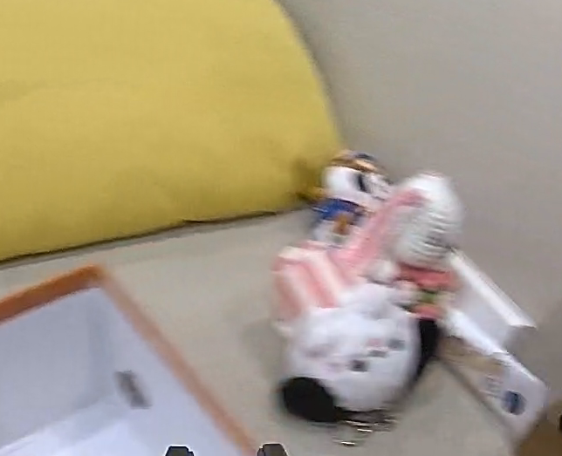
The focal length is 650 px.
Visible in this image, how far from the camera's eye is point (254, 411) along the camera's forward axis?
1.291ft

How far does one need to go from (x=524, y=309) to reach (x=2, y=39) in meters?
0.455

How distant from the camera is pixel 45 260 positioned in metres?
0.475

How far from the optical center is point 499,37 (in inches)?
20.12

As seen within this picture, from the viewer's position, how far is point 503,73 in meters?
0.503

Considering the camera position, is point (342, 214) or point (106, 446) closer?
point (106, 446)

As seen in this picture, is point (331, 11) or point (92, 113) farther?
point (331, 11)

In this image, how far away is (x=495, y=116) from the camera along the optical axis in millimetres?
503

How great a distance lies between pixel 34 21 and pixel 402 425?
41.7 centimetres

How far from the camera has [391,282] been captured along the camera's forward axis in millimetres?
407

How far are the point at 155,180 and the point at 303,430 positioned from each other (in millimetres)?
218

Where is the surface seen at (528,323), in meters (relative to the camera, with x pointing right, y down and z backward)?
(0.181, 0.065, -0.447)

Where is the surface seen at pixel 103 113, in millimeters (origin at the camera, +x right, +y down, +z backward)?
(-132, -88, -475)

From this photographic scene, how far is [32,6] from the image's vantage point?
492 mm

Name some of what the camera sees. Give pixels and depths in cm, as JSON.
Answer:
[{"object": "yellow cushion", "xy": [71, 91], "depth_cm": 47.1}, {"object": "orange box", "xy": [141, 318], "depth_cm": 27.9}, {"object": "sofa", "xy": [534, 74], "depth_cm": 48.5}]

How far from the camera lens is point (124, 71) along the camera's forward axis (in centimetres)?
49.5

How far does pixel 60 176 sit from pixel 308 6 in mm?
353
